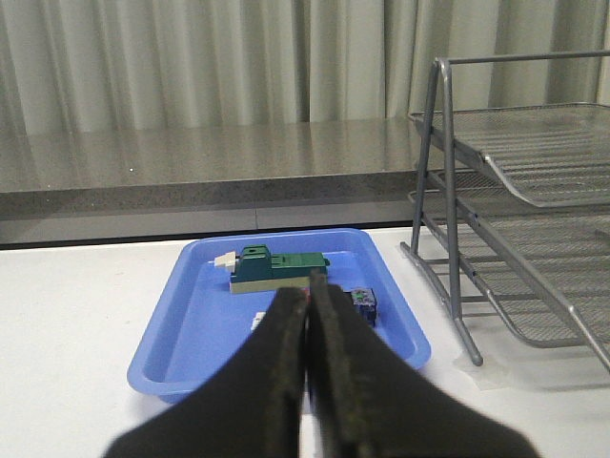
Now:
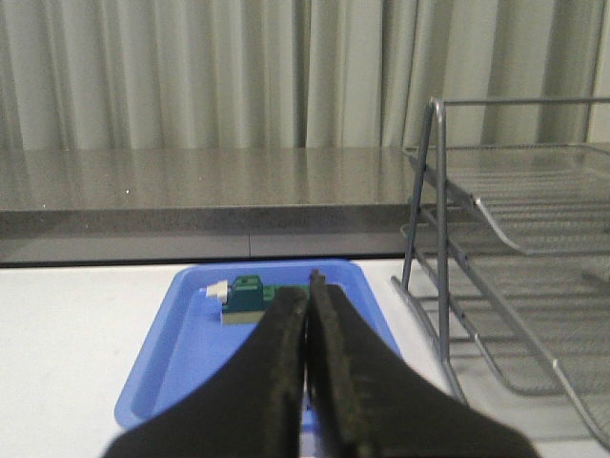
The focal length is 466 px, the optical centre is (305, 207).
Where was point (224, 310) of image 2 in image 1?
[233, 280]
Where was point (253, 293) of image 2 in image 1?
[261, 261]
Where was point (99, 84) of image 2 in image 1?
[99, 66]
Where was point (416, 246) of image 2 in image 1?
[424, 211]
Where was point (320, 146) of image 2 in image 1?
[324, 120]
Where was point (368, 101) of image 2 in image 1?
[371, 73]
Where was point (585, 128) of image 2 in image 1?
[595, 92]
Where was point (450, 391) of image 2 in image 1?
[462, 347]
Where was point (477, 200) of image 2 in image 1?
[486, 157]
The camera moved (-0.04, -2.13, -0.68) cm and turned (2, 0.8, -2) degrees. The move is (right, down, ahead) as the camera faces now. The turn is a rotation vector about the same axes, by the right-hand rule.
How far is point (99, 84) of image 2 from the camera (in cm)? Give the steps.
In image 1: (99, 66)
Lens distortion: small
Corrected for the turn = (99, 66) rotated by (-2, -0.8, 2) degrees = (98, 76)
Shift in y = 76 − 84 = -8 px, too small to triangulate
Estimated depth ≈ 125.5 cm
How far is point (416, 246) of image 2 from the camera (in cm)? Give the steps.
In image 1: (424, 211)
Lens distortion: small
Corrected for the turn = (424, 211) rotated by (-2, -0.8, 2) degrees = (417, 231)
Shift in y = 231 − 246 = -15 px
Pixels from centre = 231 − 207 = 24 px
Depth = (focal length × move down − pixels from centre × move ahead) / shift = (466 × (-2.13) − 24 × (-0.68)) / (-15) = (-992.58 − (-16.32)) / (-15) = -976.26 / (-15) = 65.1 cm
